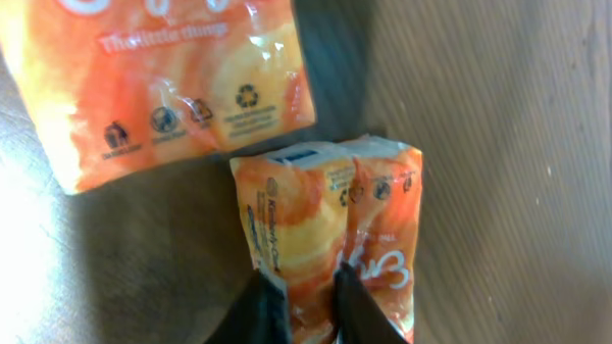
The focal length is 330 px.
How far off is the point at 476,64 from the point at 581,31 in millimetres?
83

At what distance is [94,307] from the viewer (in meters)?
0.083

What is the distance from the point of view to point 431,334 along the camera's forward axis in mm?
155

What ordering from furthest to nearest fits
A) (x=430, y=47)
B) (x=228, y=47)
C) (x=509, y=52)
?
(x=509, y=52) > (x=430, y=47) > (x=228, y=47)

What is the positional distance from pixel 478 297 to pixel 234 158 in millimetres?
148

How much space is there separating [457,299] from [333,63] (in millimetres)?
128

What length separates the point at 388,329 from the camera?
6.1cm

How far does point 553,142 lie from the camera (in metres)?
0.178

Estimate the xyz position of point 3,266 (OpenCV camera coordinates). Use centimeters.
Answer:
(-6.9, 2.2, 7.3)

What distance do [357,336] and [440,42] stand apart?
111mm

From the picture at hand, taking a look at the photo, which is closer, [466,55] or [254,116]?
[254,116]

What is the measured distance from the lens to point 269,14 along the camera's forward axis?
6.8 centimetres

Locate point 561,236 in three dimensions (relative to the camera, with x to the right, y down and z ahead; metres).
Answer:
(0.153, 0.039, 0.200)

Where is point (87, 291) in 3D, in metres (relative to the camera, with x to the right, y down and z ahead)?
(-0.056, 0.030, 0.082)

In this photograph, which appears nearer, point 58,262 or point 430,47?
point 58,262

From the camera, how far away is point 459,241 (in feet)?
0.502

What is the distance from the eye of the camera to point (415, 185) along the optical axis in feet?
0.290

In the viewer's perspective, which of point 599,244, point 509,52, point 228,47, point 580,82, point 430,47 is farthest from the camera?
point 599,244

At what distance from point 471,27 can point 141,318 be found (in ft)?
0.509

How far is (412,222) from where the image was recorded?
0.296 ft

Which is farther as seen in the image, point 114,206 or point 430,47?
point 430,47

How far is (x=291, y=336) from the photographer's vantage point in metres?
0.077
